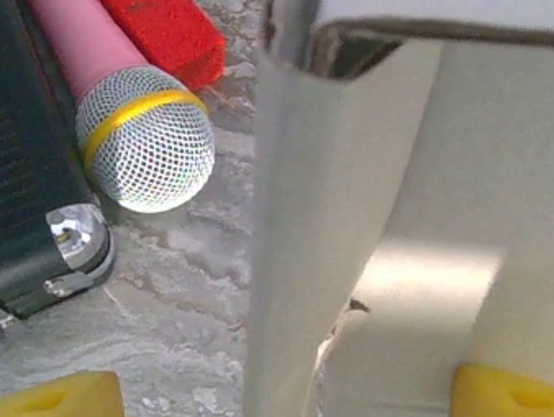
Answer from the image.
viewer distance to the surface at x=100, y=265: 22.1 cm
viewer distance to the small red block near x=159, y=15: 26.6 cm
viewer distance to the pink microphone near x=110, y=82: 23.5 cm
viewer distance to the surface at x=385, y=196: 7.0 cm
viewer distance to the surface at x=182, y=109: 23.5 cm
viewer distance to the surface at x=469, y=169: 6.9 cm
